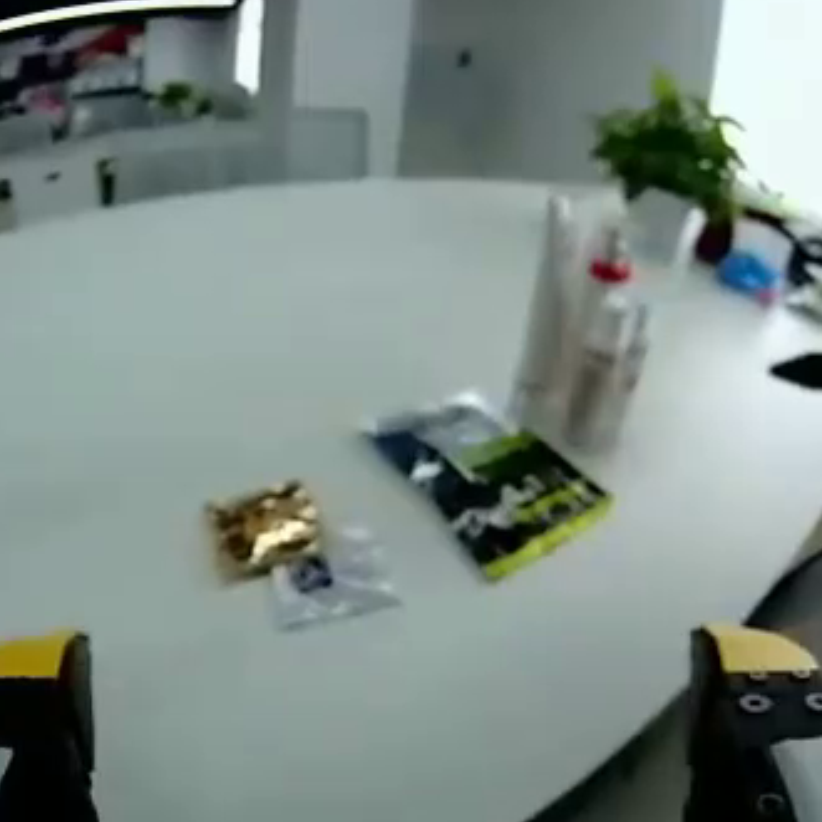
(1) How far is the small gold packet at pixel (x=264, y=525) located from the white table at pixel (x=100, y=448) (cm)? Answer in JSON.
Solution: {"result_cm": 15.0}
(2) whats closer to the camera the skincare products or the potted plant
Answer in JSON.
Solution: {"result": "skincare products"}
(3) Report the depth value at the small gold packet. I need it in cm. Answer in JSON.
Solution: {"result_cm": 30.6}
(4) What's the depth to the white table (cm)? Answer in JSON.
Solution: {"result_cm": 35.2}
